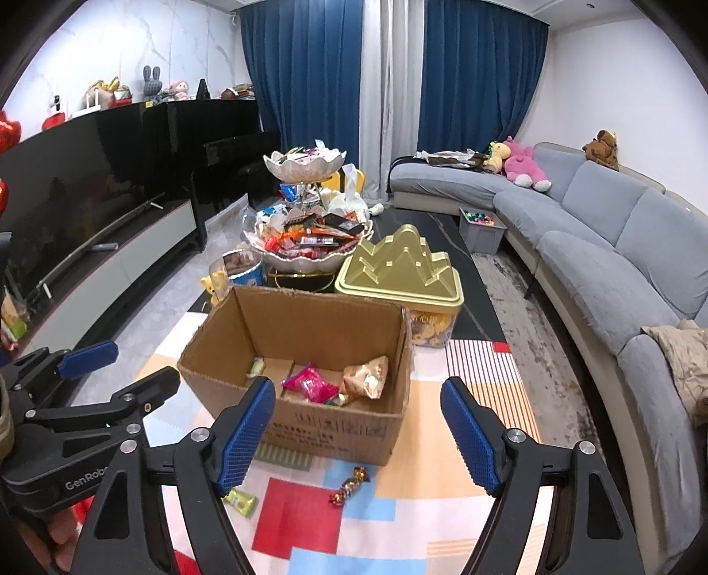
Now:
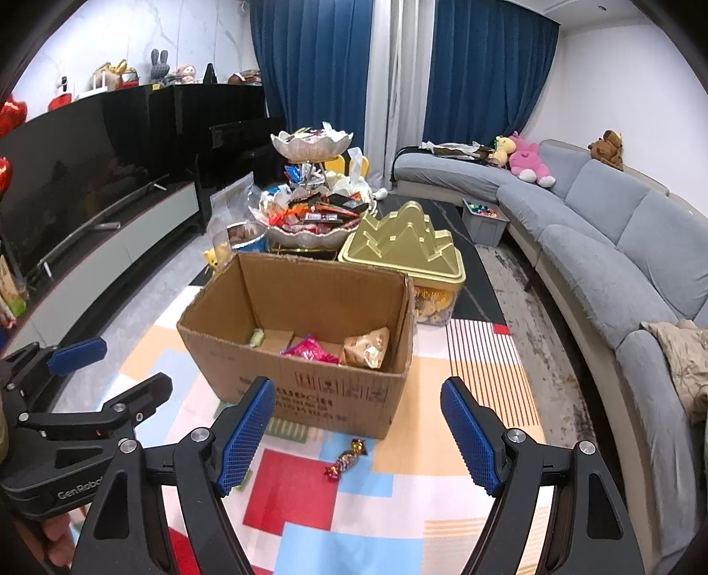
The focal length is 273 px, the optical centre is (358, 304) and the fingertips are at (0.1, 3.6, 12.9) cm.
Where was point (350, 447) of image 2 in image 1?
[353, 475]
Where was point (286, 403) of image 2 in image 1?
[288, 436]
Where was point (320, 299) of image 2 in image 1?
[318, 330]
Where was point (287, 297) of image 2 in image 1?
[286, 329]
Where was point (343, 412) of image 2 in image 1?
[344, 445]
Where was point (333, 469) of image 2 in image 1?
[337, 496]
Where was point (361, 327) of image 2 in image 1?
[360, 356]
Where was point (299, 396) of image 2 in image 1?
[300, 431]
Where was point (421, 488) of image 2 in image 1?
[423, 510]
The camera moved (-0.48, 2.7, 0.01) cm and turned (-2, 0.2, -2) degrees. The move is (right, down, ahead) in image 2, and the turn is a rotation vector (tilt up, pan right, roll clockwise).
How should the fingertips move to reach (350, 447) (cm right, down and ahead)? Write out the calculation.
In image 1: (353, 475)
Lens distortion: too large to triangulate
Depth ≈ 30.0 cm
Right of the camera ≈ -0.9 cm
Down from the camera ≈ 17.4 cm
Offset = (right, down, depth) − fingertips = (-0.9, 17.4, 30.0) − (0.1, 3.6, 12.9) = (-1.0, 13.8, 17.1) cm
Would closing now pinch that exact spot? no
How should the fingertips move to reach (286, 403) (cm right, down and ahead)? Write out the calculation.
In image 1: (288, 436)
Lens distortion: too large to triangulate
Depth ≈ 27.9 cm
Right of the camera ≈ -7.9 cm
Down from the camera ≈ 10.9 cm
Offset = (right, down, depth) − fingertips = (-7.9, 10.9, 27.9) − (0.1, 3.6, 12.9) = (-8.0, 7.3, 15.0) cm
Would closing now pinch that exact spot? no
